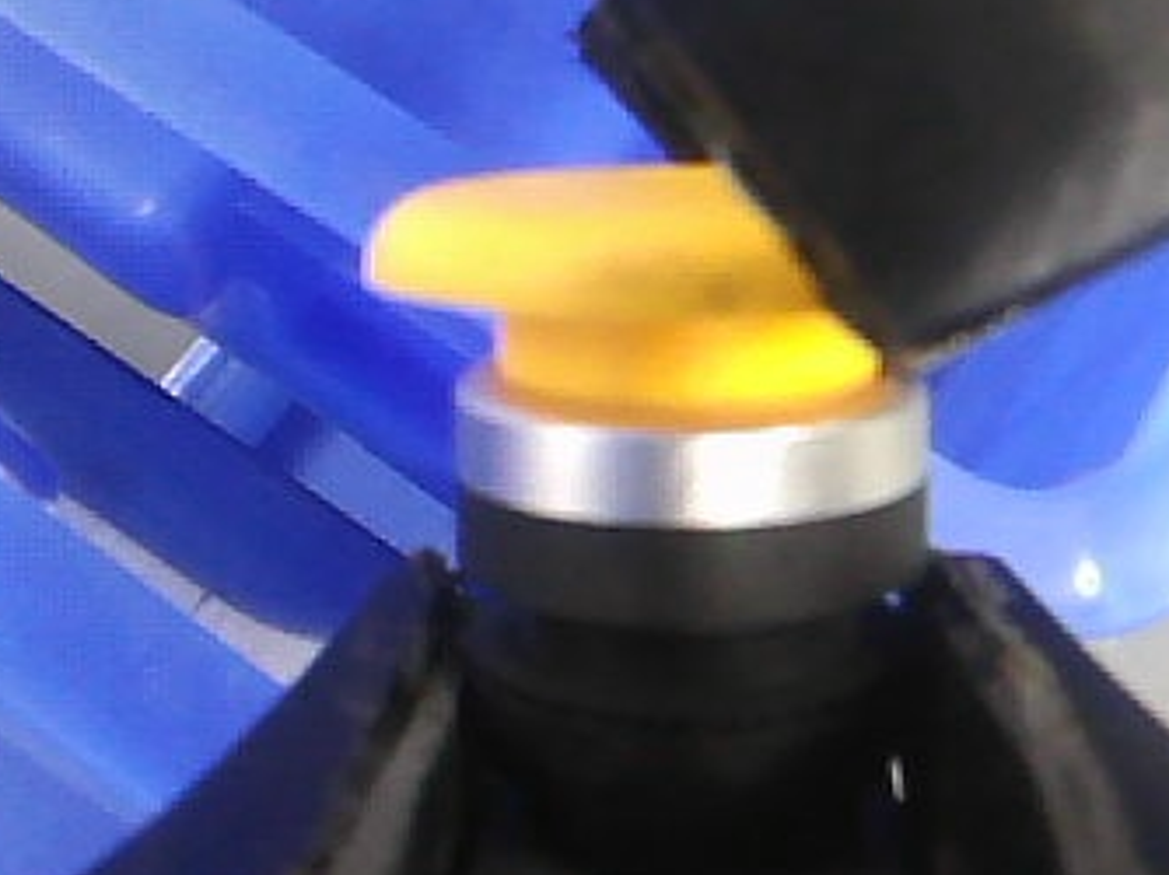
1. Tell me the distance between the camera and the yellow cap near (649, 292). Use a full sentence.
The camera is separated from the yellow cap near (649, 292) by 9.8 cm.
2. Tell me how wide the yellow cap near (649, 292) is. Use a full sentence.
The estimated width of the yellow cap near (649, 292) is 1.5 cm.
